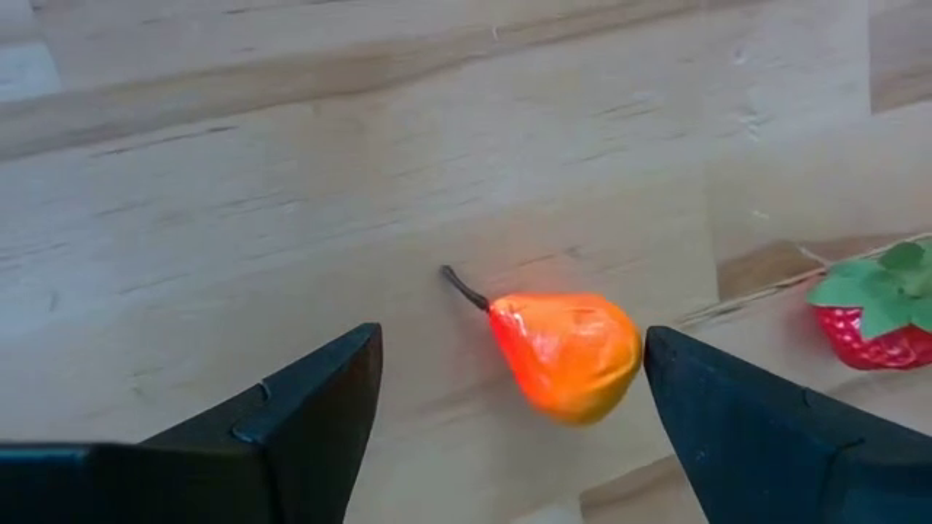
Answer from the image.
Operator: If you flipped this picture across its horizontal axis, on which side of the small orange pear-shaped fruit near (568, 336) would the strawberry near (871, 297) be: left or right?
Robot: right
Operator: Suppose a bug flipped the camera feed horizontally. Would the strawberry near (871, 297) then show up to the right or left of the small orange pear-shaped fruit near (568, 336)?
Robot: left
